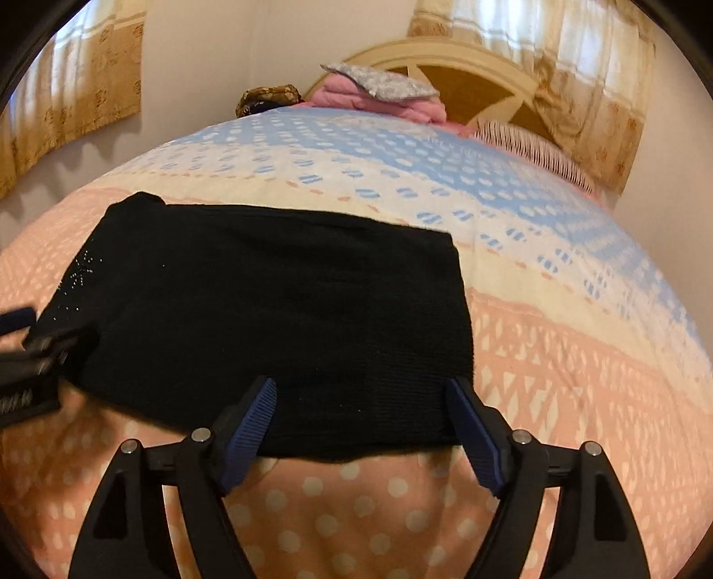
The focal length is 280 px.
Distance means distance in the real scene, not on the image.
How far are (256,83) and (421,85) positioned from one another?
112.5 cm

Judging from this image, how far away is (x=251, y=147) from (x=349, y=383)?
18.16 inches

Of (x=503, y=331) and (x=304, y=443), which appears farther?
(x=503, y=331)

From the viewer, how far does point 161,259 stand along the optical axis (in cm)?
13.3

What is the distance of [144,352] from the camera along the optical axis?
4.00 inches

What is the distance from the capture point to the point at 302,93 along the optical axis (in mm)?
1258

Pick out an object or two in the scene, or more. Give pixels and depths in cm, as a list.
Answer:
- bed (579,356): 15.7 cm
- grey pillow (379,84): 82.2 cm
- striped pillow (530,147): 91.3 cm

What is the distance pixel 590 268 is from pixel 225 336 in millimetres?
414

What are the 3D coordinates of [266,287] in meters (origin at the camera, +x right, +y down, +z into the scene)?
(-0.047, -0.009, 0.135)

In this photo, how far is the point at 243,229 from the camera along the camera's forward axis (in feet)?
0.51

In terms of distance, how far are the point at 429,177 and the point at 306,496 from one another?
410 mm

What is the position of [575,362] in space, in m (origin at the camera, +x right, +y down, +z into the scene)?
(0.157, 0.041, 0.152)

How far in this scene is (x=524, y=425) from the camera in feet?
0.39

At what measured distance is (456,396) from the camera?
9.7 centimetres

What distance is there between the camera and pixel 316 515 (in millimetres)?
86

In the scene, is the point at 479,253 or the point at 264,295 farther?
the point at 479,253

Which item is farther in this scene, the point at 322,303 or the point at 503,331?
the point at 503,331

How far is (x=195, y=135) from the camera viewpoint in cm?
48.7
